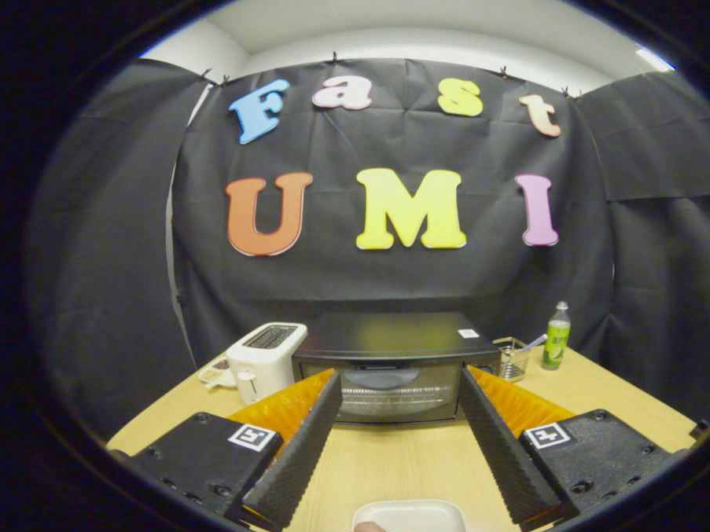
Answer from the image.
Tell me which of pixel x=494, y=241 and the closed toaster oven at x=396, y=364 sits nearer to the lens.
the closed toaster oven at x=396, y=364
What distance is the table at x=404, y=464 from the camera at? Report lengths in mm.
275 mm
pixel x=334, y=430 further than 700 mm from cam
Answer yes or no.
no
